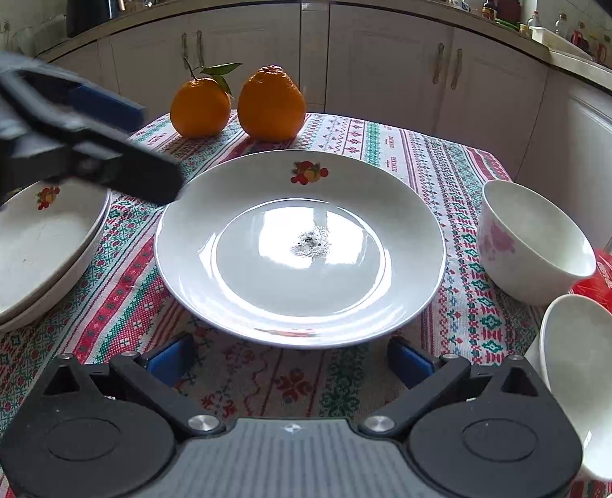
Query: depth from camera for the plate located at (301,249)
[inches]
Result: 8.0 inches.
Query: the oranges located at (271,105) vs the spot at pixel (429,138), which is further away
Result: The spot at pixel (429,138).
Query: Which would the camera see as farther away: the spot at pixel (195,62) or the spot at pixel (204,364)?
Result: The spot at pixel (195,62).
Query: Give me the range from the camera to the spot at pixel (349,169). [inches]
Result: 9.4 inches.
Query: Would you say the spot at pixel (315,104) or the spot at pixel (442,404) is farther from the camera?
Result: The spot at pixel (315,104).
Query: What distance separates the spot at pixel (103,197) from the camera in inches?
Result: 7.5 inches.
